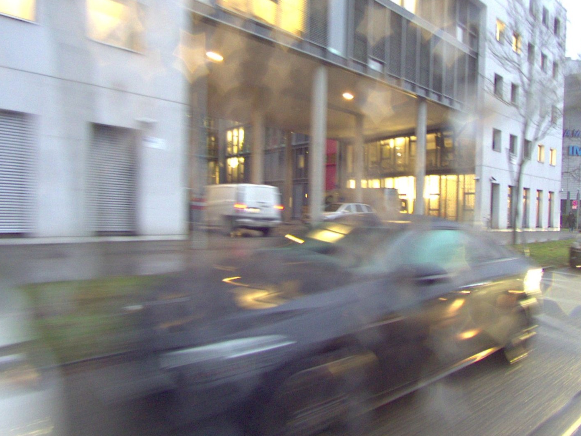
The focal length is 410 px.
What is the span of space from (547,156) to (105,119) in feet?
110

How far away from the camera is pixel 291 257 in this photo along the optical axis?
3.43 meters

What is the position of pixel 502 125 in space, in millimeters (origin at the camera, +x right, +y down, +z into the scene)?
(14114, -5892, 27182)

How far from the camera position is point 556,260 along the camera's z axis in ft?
38.6

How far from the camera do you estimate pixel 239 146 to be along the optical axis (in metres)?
50.2

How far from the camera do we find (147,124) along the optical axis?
1182 centimetres

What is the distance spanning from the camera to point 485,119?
25.8 metres

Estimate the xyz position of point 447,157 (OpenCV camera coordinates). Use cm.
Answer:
(1177, -430, 3061)

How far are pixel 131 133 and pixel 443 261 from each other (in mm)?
10734

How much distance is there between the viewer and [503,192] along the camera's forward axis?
27.6 meters

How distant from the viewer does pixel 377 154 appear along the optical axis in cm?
3399

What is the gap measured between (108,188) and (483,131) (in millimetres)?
22811

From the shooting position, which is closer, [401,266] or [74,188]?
[401,266]

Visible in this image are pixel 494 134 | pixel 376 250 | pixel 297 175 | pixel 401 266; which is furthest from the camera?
pixel 297 175

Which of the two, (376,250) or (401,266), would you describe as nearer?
(376,250)

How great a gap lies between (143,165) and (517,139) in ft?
89.2

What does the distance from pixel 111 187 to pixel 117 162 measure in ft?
2.38

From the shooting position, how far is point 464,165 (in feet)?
92.5

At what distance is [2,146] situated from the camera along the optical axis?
32.2 feet

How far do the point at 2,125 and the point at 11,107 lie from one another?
48 centimetres

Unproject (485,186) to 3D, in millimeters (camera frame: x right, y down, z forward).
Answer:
(12392, -1890, 25913)

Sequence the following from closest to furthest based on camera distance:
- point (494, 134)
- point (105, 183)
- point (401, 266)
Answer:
point (401, 266)
point (105, 183)
point (494, 134)

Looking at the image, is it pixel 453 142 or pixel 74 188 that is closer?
pixel 74 188
